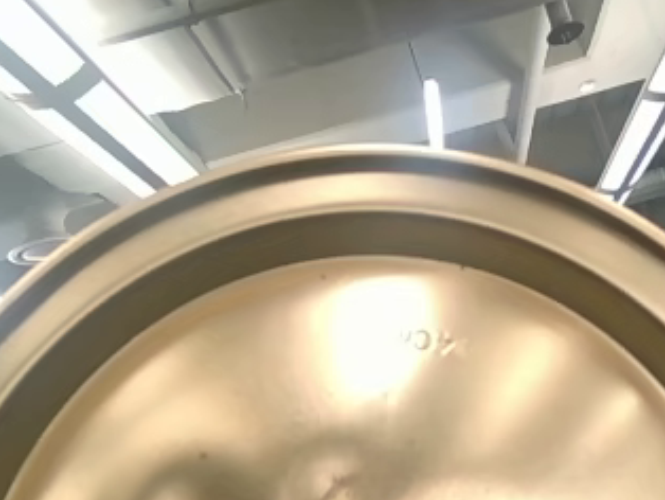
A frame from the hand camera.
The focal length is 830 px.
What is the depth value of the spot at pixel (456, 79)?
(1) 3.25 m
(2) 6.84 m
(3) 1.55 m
1

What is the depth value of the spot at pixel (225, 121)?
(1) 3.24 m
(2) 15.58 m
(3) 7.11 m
1

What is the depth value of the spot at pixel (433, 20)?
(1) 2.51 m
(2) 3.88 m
1

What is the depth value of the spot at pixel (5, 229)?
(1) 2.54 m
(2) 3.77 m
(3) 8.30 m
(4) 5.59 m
2

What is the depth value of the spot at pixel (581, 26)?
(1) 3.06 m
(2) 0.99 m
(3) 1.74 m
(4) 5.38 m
1

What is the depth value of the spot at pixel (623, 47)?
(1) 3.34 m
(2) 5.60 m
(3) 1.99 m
1

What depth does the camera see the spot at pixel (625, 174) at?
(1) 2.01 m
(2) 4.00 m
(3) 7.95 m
2

